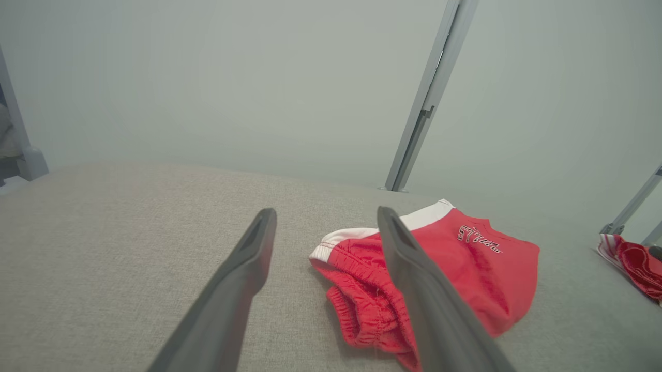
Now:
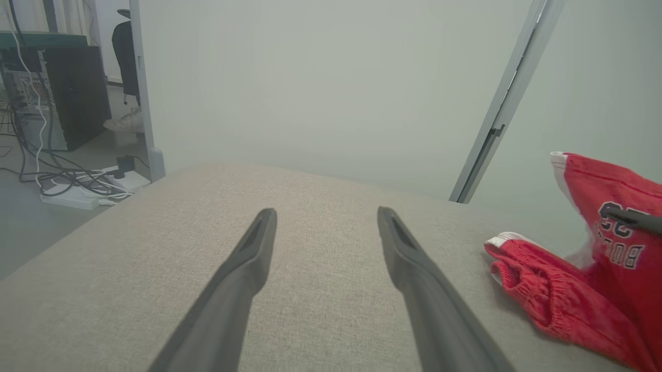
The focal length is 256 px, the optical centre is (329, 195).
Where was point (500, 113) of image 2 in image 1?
[429, 94]
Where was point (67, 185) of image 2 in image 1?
out of view
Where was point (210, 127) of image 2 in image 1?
[98, 117]
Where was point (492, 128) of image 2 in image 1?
[422, 109]
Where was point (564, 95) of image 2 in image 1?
[488, 75]
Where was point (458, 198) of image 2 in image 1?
[393, 184]
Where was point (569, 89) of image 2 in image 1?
[492, 69]
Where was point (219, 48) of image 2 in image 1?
[95, 16]
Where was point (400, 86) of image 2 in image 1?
[325, 65]
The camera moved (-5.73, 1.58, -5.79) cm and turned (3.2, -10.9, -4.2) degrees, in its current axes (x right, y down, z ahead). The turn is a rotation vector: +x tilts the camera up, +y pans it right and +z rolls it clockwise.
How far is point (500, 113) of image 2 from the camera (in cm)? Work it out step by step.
Same point in image 1: (429, 94)
Lens distortion: small
With the camera's turn undone = (429, 94) rotated by (-3.2, 10.9, 4.2) degrees = (495, 111)
Shift in x = 495 − 500 = -5 px, too small to triangulate
Estimated depth ≈ 68.1 cm
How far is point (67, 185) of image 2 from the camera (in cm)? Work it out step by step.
Same point in image 1: out of view, so can't triangulate
Estimated depth ≈ 95.5 cm
